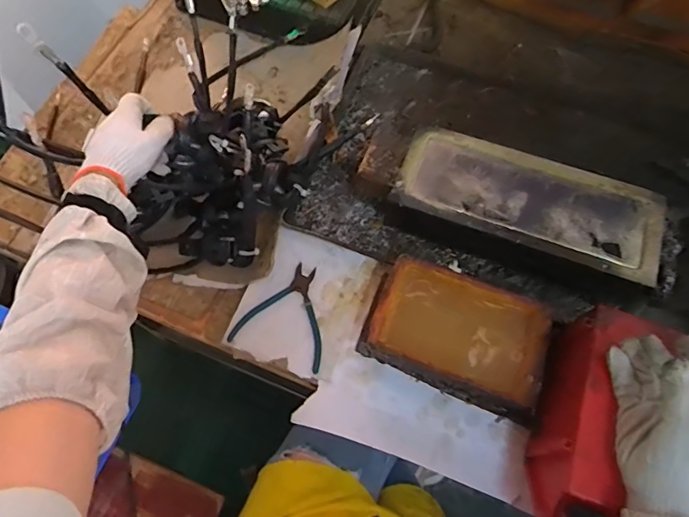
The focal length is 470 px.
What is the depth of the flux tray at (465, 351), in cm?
60.0
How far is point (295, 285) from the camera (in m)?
0.64
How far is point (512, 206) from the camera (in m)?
0.62
